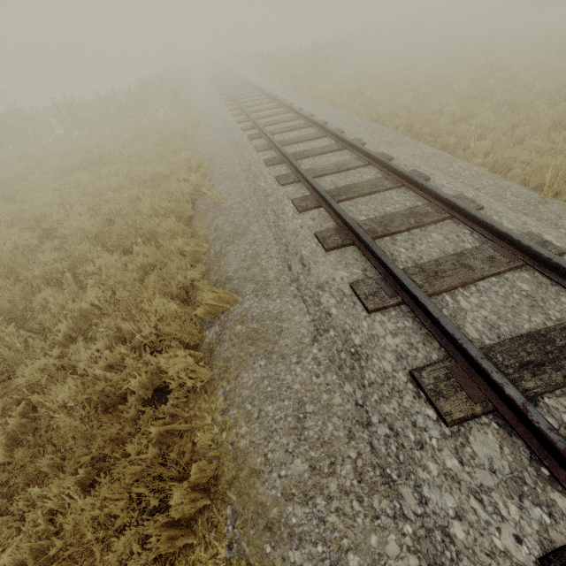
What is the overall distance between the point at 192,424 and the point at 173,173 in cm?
710

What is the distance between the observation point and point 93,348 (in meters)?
3.64

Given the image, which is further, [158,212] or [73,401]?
[158,212]

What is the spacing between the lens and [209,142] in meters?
9.61

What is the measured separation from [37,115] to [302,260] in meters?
19.0

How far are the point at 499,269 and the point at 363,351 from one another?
192cm

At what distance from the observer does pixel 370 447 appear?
2.25 m

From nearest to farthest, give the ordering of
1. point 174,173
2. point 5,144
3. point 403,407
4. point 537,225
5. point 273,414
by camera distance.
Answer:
point 403,407, point 273,414, point 537,225, point 174,173, point 5,144

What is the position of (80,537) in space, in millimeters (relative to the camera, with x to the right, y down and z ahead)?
(-1770, 2227, 2479)

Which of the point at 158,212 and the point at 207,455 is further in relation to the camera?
the point at 158,212

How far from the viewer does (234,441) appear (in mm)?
2551

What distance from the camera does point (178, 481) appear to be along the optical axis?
99.8 inches

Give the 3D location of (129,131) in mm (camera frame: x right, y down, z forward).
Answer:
(-6616, -6540, 12203)

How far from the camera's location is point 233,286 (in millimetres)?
3943

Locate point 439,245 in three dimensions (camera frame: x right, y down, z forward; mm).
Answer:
(2063, -497, 3740)

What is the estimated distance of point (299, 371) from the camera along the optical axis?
2.81m

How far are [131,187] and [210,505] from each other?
25.0 feet

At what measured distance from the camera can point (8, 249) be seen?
5.52m

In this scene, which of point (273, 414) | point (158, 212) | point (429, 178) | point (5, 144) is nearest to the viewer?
point (273, 414)

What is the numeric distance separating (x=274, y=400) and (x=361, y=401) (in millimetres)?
780

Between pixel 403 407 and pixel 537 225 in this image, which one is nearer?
pixel 403 407

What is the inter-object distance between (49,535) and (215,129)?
11.5 meters

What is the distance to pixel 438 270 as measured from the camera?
10.9 ft
